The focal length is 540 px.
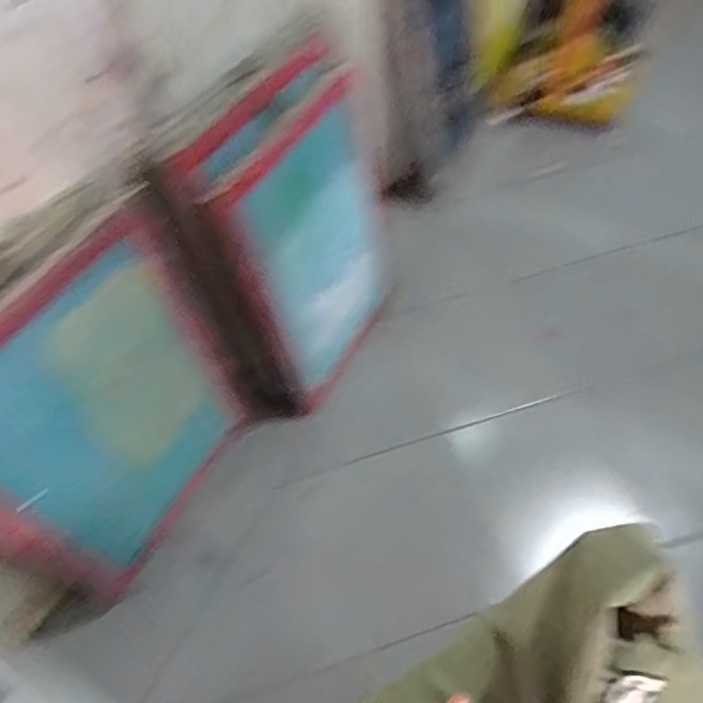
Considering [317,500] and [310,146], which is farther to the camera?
[317,500]

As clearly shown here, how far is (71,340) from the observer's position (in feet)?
2.729

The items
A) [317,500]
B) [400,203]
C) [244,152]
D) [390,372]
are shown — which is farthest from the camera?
[400,203]

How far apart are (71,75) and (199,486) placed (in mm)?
852

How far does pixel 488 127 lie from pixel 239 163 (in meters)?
1.757

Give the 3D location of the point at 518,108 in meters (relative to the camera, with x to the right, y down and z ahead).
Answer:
(0.729, -1.062, 2.374)

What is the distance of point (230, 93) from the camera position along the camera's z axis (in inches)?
40.15

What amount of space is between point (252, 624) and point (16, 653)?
452 mm

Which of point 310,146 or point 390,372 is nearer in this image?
point 310,146

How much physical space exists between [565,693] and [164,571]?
113.0 cm

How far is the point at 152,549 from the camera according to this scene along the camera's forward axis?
1201 millimetres

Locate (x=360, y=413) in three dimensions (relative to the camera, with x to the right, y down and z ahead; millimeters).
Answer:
(23, 170, 1494)

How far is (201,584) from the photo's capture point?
1.215 metres

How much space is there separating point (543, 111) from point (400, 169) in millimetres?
925

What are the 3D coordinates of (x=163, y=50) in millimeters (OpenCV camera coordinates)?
(-332, -532, 957)

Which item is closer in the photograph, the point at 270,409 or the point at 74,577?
the point at 74,577

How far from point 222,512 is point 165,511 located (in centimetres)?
12.6

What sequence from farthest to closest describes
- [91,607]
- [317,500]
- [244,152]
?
[317,500], [91,607], [244,152]

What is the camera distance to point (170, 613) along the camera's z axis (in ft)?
3.867

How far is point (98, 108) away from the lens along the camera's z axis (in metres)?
0.908

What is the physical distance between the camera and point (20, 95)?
822 mm

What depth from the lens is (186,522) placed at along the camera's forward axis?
1.234 meters

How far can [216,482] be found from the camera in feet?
4.154
